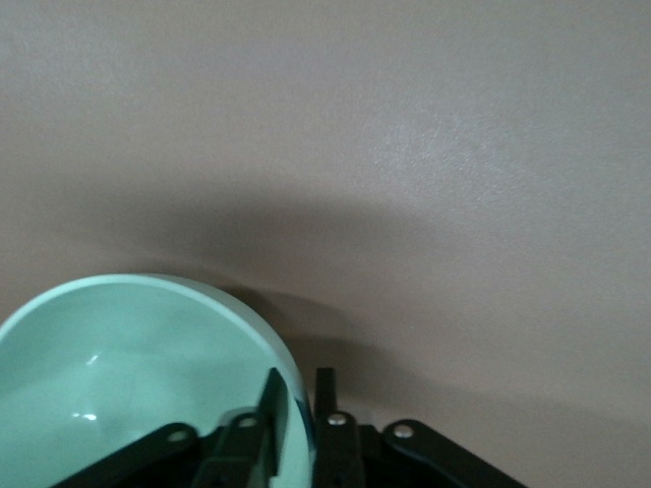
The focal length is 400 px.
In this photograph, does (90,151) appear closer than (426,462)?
No

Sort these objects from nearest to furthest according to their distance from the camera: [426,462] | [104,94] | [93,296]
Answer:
[426,462]
[93,296]
[104,94]

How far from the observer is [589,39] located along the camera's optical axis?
6.35 inches

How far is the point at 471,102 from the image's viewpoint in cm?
16.9

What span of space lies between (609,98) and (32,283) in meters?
0.283

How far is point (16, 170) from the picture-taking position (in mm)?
190

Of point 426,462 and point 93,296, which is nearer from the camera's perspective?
point 426,462

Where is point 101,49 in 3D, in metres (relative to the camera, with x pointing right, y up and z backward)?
(-0.104, 0.090, -0.178)

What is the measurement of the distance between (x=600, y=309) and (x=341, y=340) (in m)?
0.119

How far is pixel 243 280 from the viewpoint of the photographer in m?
0.188

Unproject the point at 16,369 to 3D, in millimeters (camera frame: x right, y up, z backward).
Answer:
(-127, -51, -159)

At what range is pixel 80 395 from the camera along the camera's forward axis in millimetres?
184

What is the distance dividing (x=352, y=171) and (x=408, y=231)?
0.122 ft

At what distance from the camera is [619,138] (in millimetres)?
166

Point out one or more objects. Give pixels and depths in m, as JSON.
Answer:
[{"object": "bowl", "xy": [133, 367], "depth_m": 0.188}]

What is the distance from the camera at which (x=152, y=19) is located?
0.174 meters

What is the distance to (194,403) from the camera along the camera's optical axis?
0.189 m

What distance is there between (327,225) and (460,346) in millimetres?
84
